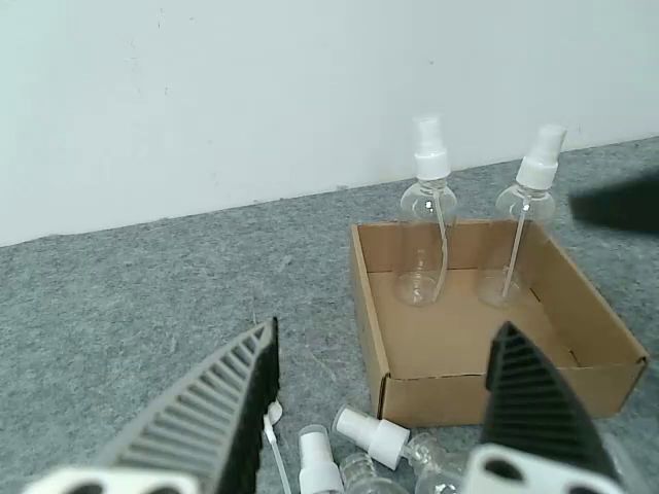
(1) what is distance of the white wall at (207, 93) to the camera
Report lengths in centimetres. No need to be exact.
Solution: 43 cm.
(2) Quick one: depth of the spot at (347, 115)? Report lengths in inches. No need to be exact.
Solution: 19 in.
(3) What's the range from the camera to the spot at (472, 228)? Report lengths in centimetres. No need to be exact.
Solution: 39 cm.
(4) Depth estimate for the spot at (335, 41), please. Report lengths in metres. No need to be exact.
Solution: 0.45 m.
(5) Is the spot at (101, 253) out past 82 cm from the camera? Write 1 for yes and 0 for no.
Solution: 0
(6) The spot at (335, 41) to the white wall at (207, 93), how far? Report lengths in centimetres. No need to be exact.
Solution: 13 cm.
